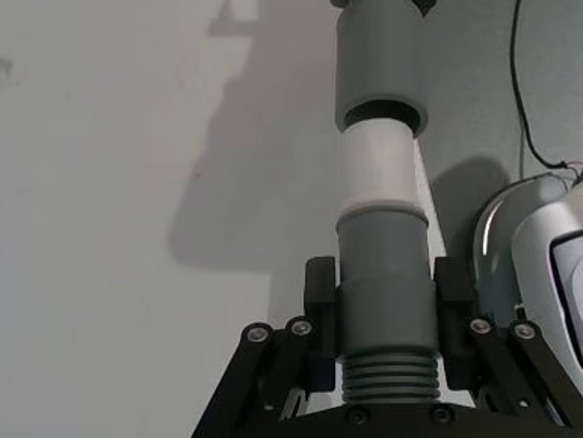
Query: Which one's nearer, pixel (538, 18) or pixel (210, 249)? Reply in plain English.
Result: For pixel (538, 18) versus pixel (210, 249), closer to the camera is pixel (210, 249).
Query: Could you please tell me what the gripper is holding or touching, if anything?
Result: The gripper's black jaws are closed around a grey cylindrical part with a ribbed lower section.
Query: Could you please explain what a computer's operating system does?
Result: An operating system manages a computer's hardware and provides the services that other programs need to run.
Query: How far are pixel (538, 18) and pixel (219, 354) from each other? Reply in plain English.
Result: The 3D distance between pixel (538, 18) and pixel (219, 354) comes to 98.1 cm.
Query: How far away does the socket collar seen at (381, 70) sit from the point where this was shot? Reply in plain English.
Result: From the viewpoint of this photo, the socket collar seen at (381, 70) is 17.9 cm away.
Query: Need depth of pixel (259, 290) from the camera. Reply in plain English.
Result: Seen from the camera, pixel (259, 290) lies at a depth of 27.9 cm.
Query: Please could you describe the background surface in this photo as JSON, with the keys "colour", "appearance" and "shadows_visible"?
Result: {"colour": "pale grey", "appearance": "plain and mostly smooth", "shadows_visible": true}
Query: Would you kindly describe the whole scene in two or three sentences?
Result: A black two-sided gripper reaches in from the bottom of the view, with grey and white cylindrical parts lined up in front of it. The background is a plain pale grey surface with soft shadows falling across it. On the right there is a rounded silver and white object, with a thin dark cable above it.
